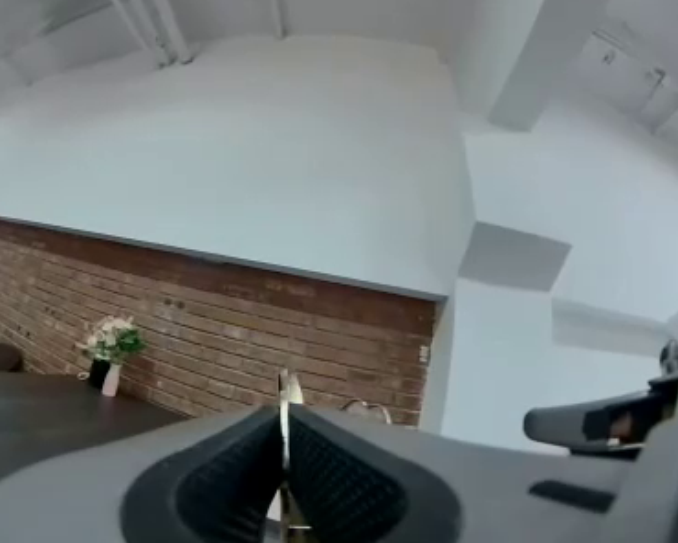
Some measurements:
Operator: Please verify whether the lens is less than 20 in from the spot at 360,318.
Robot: no
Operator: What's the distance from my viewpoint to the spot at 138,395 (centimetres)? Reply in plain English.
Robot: The range from the camera to the spot at 138,395 is 93.6 cm.
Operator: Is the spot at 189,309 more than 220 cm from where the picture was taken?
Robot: no
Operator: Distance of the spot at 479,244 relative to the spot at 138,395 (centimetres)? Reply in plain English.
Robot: In the real scene, the spot at 138,395 and the spot at 479,244 are separated by 147.2 cm, point to point.
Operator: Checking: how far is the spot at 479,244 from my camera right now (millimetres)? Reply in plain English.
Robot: From the viewpoint of this photo, the spot at 479,244 is 931 mm away.
